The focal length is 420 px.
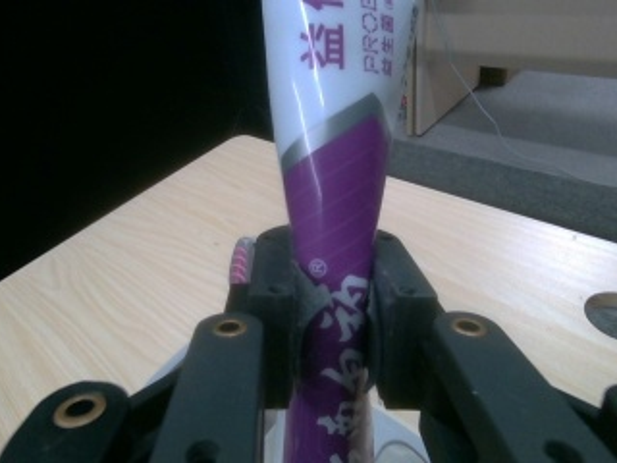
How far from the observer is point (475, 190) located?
1.459m

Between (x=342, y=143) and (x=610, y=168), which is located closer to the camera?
(x=342, y=143)

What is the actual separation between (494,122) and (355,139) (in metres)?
1.877

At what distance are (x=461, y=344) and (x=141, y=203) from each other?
0.548 m

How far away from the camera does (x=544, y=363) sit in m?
0.317

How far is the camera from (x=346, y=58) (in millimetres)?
78

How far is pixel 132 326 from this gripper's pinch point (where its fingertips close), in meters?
0.343

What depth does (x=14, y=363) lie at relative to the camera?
1.243 ft

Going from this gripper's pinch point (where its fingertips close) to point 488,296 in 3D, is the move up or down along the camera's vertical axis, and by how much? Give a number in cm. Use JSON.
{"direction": "down", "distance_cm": 4.7}

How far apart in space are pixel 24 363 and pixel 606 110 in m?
2.052

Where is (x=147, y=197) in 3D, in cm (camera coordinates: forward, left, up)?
(56.1, 22.1, 4.6)

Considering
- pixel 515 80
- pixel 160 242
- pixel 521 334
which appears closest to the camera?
pixel 521 334

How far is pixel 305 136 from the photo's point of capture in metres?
0.081

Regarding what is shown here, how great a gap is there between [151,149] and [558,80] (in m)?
1.903

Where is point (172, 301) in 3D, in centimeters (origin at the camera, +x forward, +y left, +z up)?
(41.5, 13.8, -7.1)

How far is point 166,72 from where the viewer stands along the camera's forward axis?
791 millimetres

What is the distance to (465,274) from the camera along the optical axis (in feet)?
1.281

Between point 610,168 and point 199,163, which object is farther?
point 610,168

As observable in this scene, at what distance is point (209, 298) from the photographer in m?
0.412

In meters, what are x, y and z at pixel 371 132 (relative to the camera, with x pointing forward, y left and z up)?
(0.083, -0.012, 0.019)

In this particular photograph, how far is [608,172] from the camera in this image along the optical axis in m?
1.431

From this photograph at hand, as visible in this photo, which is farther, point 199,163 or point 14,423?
point 199,163

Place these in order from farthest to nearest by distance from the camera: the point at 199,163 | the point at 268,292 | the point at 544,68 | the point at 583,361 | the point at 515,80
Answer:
the point at 515,80
the point at 544,68
the point at 199,163
the point at 583,361
the point at 268,292

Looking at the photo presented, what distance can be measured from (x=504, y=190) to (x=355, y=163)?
150.5cm

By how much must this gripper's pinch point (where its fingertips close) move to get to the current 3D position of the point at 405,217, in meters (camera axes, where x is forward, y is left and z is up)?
(0.350, -0.103, 0.024)

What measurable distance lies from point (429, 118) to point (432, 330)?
1811mm

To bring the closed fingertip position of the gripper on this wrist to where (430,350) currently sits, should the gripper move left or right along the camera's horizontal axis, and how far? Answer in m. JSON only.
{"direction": "right", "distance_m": 0.018}
